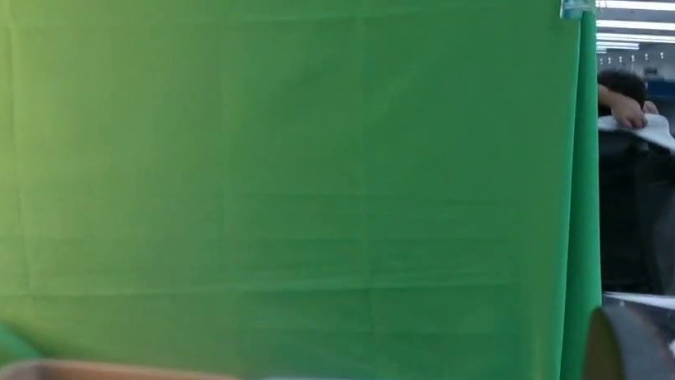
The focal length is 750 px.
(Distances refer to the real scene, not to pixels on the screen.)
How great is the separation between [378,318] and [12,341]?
0.348 m

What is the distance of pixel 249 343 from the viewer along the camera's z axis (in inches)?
28.52

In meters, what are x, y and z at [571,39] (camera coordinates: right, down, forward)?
(0.201, -0.130, 0.631)

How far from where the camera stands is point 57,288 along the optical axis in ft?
2.399

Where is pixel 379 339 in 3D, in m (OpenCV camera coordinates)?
(0.040, 0.140, 0.711)

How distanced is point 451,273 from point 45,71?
1.329ft

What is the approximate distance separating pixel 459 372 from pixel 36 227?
0.415 metres

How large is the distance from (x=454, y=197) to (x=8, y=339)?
441 mm

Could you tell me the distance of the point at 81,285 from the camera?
2.388 ft

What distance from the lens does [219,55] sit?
66.2 cm

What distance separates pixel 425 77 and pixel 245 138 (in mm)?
169

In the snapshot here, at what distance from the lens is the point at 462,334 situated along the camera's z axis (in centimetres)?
70.1

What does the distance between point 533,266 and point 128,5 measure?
427mm

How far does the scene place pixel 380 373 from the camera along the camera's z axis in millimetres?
718

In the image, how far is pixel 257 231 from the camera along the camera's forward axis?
698mm

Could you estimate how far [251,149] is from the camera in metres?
0.679

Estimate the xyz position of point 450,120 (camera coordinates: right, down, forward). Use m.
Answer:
(0.100, -0.062, 0.656)

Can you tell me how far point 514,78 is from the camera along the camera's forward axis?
0.644 meters
